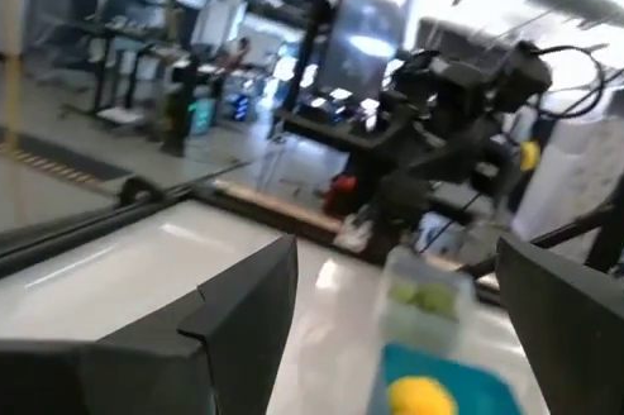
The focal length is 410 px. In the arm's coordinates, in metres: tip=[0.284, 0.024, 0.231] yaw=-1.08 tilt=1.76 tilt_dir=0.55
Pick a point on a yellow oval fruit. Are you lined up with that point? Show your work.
Yellow oval fruit: at (418, 394)
Spot straight below the gripper: below the picture
Error right in the picture ~ 0.094 m
Error up in the picture ~ 0.223 m
Picture right, in the arm's axes = (cos(yaw), sin(yaw)) = (cos(-1.08), sin(-1.08)) = (0.471, -0.882)
Picture up, in the arm's axes = (-sin(yaw), cos(yaw)) = (0.882, 0.471)
Move = error right * picture right + error up * picture up = 0.094 * (0.471, -0.882) + 0.223 * (0.882, 0.471) = (0.241, 0.022) m
Goal = tip + move = (0.284, 0.024) + (0.241, 0.022) = (0.525, 0.046) m
Length of the move = sqrt(0.241**2 + 0.022**2) = 0.242 m
Lined up (within 0.02 m)? 0.242 >= 0.02, so no
